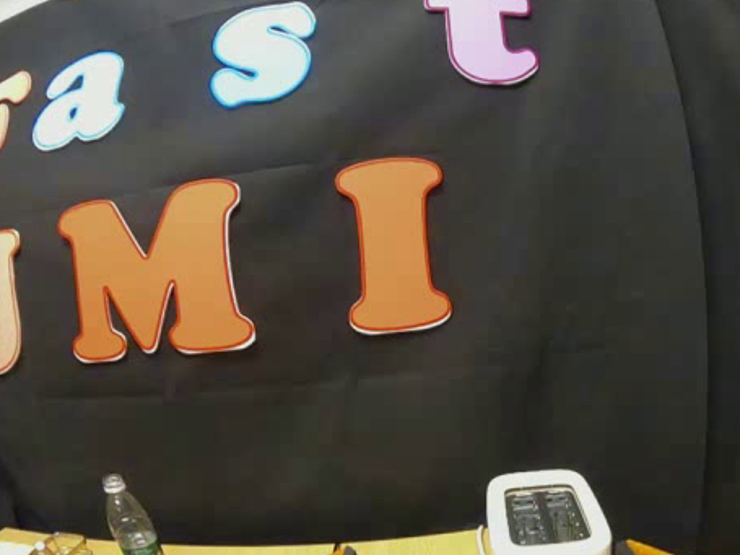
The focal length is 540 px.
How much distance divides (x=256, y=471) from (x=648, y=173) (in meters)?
0.869

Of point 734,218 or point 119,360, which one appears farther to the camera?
point 119,360

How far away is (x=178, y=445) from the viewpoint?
79.1cm

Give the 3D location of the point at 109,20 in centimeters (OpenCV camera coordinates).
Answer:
(-57.2, -60.4, 85.4)

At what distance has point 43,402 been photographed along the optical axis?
800 mm

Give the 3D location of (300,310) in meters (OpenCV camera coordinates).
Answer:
(-0.109, 0.055, 0.797)

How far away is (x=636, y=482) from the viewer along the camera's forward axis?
2.444ft

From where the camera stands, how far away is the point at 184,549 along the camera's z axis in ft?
2.364

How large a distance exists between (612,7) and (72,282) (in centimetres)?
114.2

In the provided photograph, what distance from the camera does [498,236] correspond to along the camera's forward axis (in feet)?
2.612

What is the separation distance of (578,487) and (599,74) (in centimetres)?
77.6

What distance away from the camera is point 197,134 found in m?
0.822

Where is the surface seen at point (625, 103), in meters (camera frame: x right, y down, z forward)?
(0.430, -0.364, 0.793)

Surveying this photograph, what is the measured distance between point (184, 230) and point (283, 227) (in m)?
0.167

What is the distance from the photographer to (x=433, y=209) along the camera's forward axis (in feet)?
2.628

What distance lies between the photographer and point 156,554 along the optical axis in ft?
1.885

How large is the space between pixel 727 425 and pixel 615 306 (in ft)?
1.020

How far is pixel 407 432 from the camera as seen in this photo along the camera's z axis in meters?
0.780

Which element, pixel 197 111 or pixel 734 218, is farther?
pixel 197 111

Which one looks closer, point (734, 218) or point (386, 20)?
point (734, 218)

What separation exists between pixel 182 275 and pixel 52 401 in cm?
37.7
